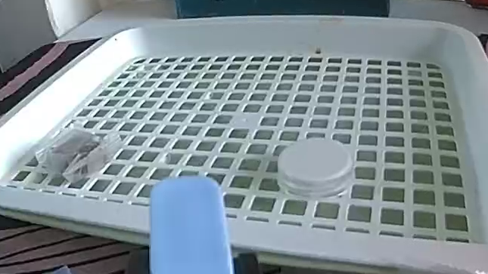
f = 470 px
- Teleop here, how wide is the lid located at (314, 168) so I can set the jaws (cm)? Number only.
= 3.7
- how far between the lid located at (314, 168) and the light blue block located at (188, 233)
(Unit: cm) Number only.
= 12.3
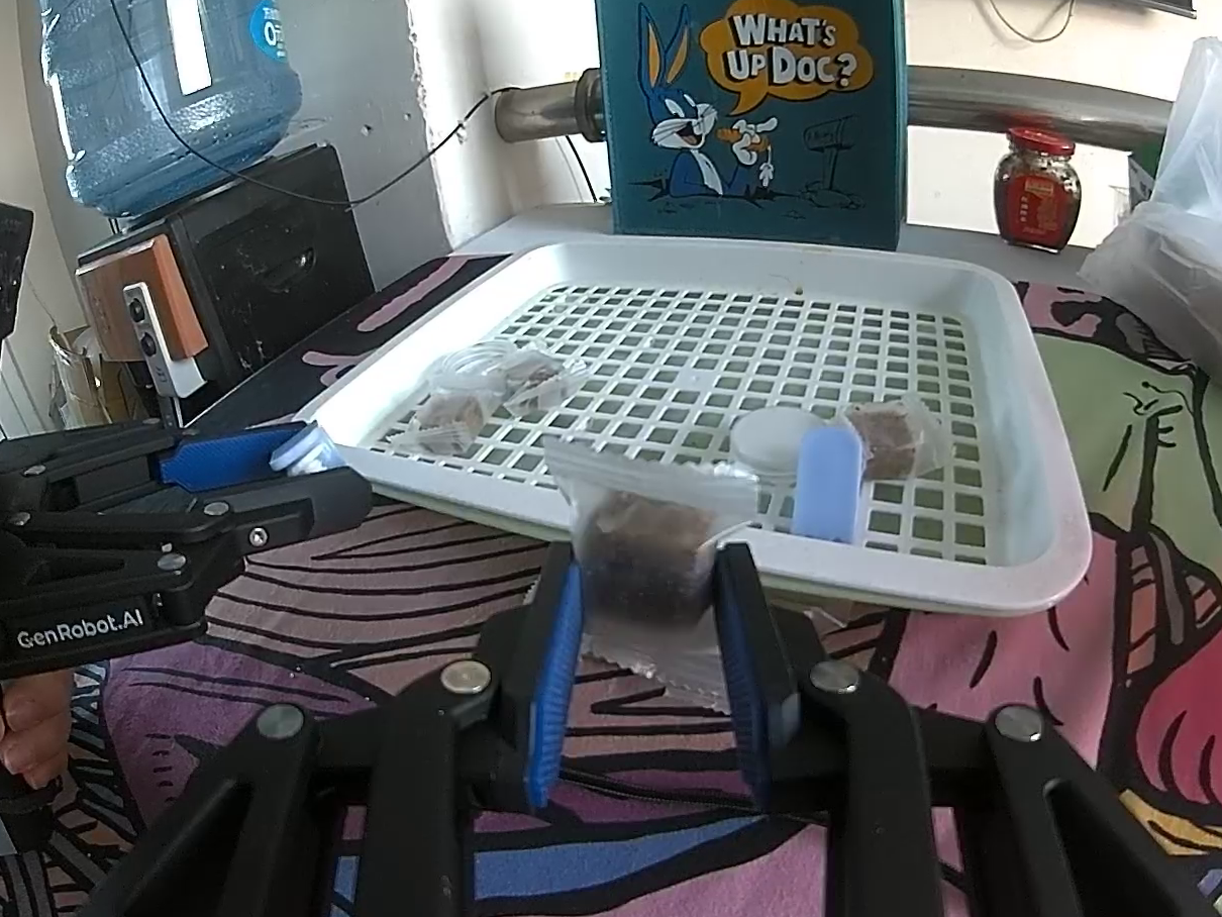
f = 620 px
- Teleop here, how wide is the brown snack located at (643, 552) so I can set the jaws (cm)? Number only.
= 2.6
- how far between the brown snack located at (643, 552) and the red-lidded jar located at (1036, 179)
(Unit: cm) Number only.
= 49.9
